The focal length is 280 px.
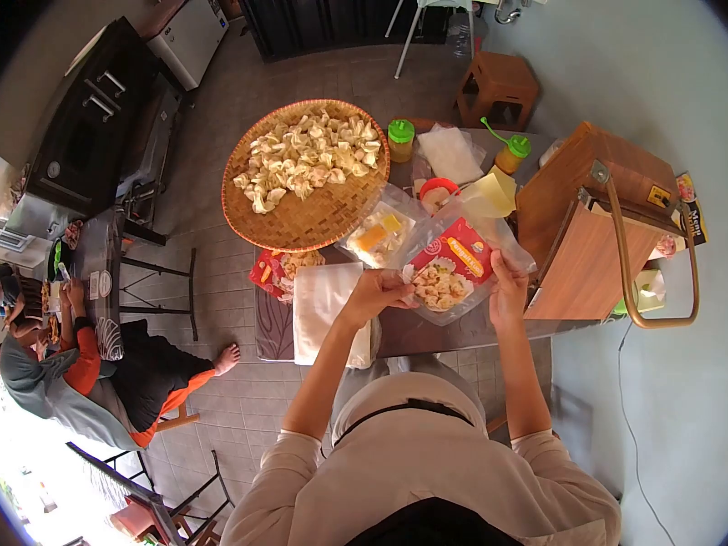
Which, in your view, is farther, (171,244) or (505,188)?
(171,244)

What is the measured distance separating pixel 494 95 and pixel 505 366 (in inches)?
49.80

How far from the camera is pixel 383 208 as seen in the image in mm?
596

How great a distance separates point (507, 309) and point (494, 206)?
0.378 meters

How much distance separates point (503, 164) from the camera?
25.11 inches

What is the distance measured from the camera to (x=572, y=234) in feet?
1.351

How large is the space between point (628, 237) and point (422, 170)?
54.1 centimetres

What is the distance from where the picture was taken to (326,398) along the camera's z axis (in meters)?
0.375

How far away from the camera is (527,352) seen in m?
0.339

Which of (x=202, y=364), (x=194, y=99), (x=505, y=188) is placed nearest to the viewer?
(x=505, y=188)

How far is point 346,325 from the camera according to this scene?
37.9 centimetres

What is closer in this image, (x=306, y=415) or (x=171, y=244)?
(x=306, y=415)

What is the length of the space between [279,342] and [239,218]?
335 mm

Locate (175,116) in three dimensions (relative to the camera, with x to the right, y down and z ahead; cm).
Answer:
(-143.6, -118.1, 149.8)

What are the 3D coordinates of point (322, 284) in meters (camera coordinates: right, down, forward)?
(-0.092, 0.026, 0.613)

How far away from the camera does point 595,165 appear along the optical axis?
0.992ft

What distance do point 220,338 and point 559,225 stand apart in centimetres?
157.5

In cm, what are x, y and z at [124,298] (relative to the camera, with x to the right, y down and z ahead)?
(-162.4, 15.5, 136.5)

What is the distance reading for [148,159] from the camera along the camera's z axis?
1283 mm

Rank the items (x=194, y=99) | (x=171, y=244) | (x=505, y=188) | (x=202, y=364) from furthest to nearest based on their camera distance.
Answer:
(x=194, y=99), (x=171, y=244), (x=202, y=364), (x=505, y=188)

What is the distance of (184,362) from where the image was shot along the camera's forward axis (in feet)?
3.744

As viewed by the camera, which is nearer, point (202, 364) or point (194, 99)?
point (202, 364)

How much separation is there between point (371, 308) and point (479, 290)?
0.539ft
